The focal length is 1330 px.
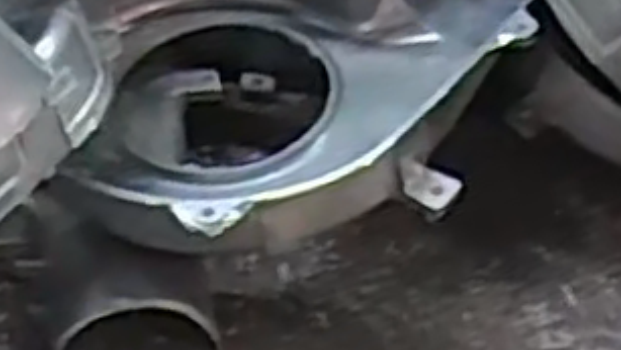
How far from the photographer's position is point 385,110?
482 mm

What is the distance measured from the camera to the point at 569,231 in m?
0.523

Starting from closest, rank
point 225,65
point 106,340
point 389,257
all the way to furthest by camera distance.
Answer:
1. point 106,340
2. point 389,257
3. point 225,65

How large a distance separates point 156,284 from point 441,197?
10.3 cm

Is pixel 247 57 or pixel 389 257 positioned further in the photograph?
pixel 247 57

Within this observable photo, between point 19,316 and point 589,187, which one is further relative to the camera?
point 589,187

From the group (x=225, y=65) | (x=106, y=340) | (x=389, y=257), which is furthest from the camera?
(x=225, y=65)

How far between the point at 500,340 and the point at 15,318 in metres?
0.172

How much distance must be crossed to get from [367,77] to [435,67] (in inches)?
1.02

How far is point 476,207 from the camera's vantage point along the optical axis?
20.84 inches

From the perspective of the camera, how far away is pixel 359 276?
1.626 ft

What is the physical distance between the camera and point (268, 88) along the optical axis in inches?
22.31

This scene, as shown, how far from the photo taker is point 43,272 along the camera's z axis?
1.560ft

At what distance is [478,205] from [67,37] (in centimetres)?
19.4

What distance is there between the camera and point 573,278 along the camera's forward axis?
50.4 centimetres

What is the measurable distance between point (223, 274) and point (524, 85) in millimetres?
142

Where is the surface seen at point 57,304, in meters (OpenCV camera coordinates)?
(-0.089, 0.046, 0.468)

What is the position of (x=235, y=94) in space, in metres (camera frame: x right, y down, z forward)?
(-0.032, -0.034, 0.567)

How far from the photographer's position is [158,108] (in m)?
0.512

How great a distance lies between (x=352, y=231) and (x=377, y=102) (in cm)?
5.6

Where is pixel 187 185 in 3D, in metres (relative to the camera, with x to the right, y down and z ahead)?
(-0.043, 0.004, 0.463)

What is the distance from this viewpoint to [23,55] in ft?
1.096
